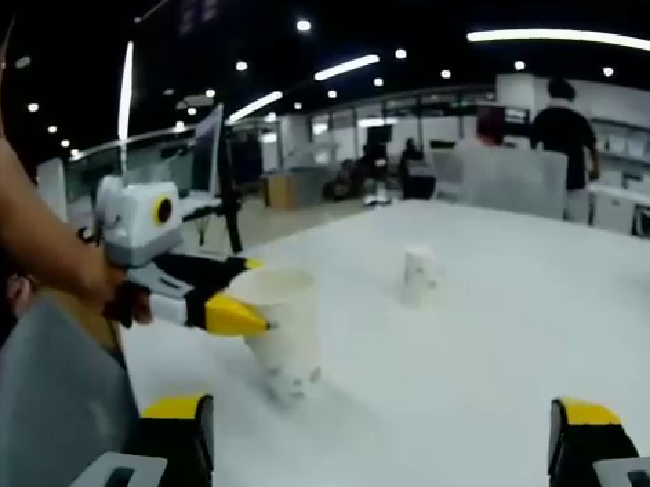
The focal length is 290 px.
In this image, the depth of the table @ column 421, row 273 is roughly 38.7 centimetres.
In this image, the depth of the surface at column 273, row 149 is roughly 586.8 centimetres.
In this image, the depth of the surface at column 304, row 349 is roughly 23.4 centimetres.
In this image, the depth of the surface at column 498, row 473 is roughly 14.0 centimetres.
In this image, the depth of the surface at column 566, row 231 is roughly 68.1 centimetres.
